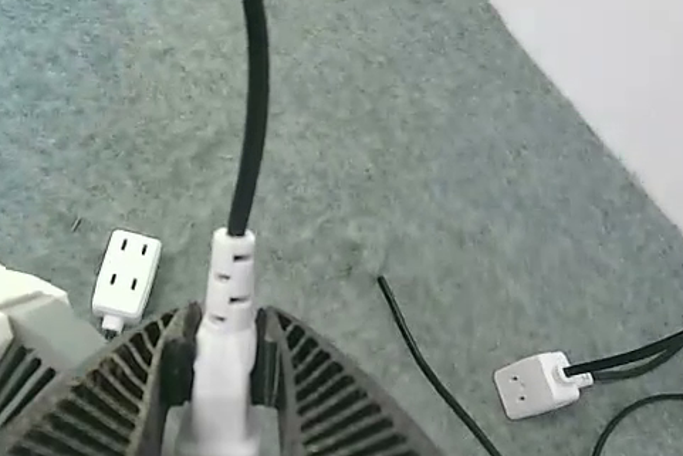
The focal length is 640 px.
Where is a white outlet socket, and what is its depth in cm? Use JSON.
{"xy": [127, 269], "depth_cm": 36.5}
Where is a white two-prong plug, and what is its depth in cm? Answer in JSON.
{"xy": [223, 362], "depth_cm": 11.7}
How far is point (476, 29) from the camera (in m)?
0.55
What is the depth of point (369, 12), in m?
0.53
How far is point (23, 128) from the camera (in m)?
0.41
